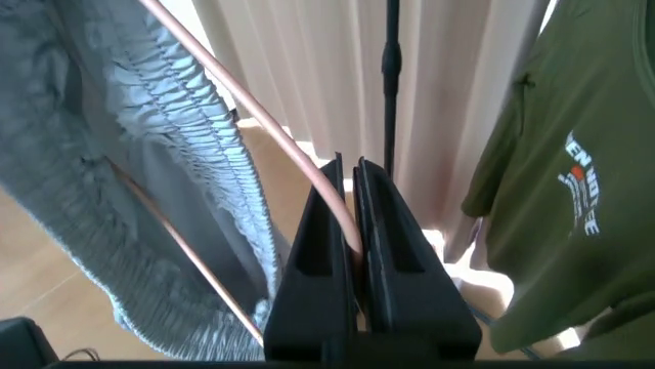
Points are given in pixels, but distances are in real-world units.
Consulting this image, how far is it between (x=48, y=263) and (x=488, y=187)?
1783 millimetres

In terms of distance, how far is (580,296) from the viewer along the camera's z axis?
37.2cm

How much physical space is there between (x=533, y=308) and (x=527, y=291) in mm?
26

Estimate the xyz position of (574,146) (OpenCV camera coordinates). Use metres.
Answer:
(0.281, -0.043, 0.368)

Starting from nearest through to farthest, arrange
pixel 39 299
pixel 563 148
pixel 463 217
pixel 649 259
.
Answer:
pixel 649 259 < pixel 563 148 < pixel 463 217 < pixel 39 299

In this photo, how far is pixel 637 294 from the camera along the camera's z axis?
0.986 feet

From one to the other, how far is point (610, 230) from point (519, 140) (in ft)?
0.751

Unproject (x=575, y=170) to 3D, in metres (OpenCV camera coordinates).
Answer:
(0.285, -0.016, 0.372)

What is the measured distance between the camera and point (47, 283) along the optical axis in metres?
1.399

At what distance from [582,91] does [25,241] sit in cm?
212.4

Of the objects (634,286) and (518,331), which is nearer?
(634,286)

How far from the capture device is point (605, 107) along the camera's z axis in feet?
1.074

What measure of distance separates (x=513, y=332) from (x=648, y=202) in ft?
1.100

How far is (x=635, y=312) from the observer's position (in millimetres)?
299

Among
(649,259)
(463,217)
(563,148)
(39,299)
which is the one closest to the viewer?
(649,259)

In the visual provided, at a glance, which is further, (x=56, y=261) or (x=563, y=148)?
(x=56, y=261)

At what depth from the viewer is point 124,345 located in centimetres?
117.3

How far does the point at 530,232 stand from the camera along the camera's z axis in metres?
0.484

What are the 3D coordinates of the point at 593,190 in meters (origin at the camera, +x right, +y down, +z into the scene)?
(0.280, 0.006, 0.341)

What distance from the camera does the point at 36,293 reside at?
54.26 inches

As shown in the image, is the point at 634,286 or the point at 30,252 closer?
the point at 634,286

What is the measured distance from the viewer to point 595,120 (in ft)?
1.115

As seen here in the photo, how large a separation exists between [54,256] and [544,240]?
1845 mm
